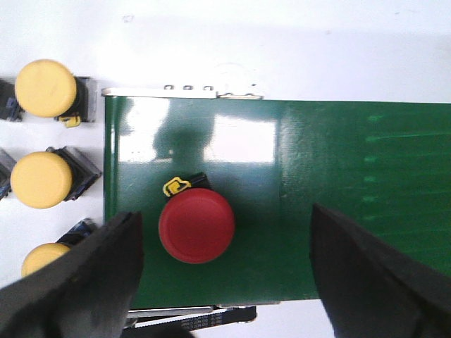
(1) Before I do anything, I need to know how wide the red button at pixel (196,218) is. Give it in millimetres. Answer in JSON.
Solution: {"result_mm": 43}
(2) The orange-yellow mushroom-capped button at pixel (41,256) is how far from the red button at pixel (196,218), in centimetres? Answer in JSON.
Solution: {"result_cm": 11.6}
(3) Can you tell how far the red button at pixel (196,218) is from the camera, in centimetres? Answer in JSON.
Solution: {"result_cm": 20.0}
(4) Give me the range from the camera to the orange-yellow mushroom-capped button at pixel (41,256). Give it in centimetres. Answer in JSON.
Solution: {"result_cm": 23.4}
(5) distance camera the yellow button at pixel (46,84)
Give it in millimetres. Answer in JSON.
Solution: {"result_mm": 227}
